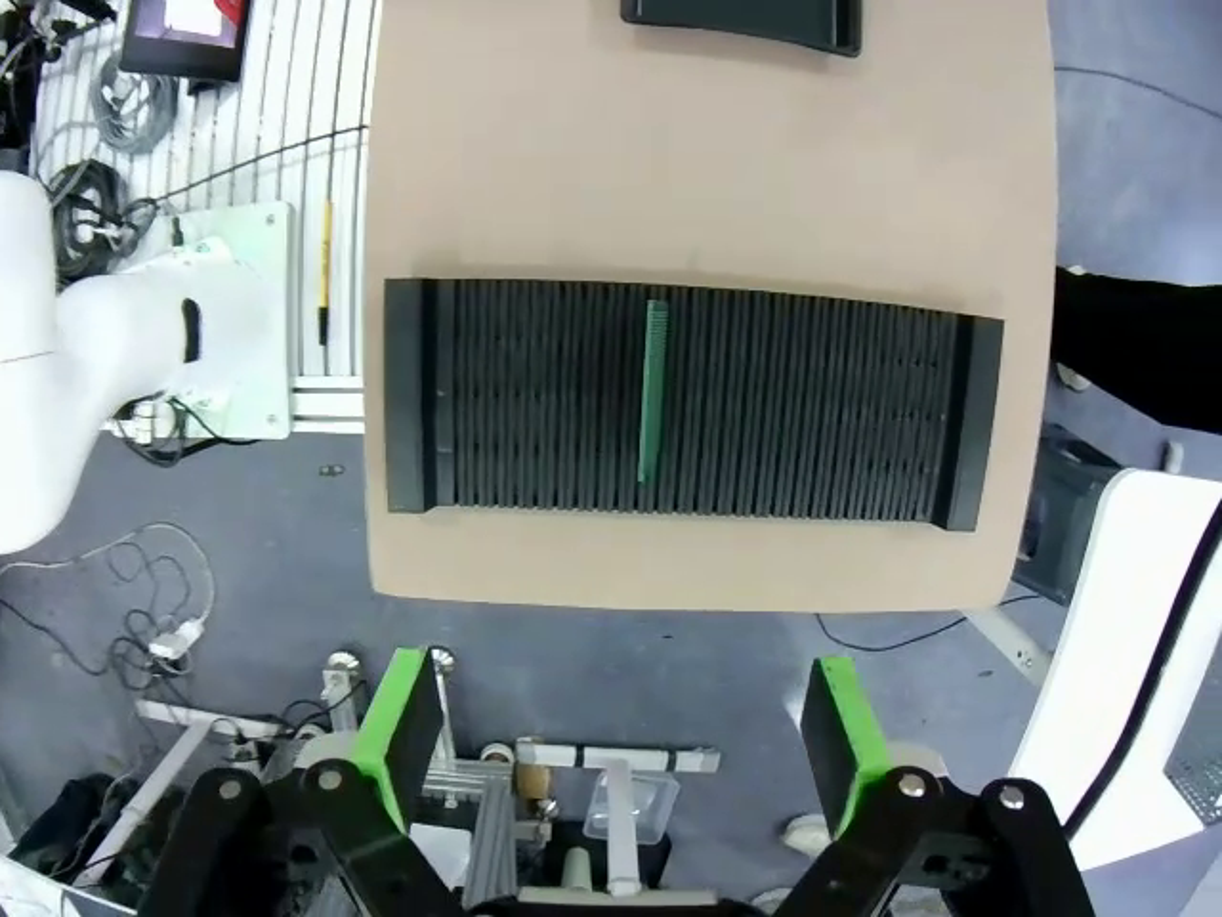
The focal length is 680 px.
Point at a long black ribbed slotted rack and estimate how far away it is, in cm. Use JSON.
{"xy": [821, 409], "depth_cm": 52.0}
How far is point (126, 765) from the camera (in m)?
1.75
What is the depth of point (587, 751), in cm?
166.0
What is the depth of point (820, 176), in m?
0.49
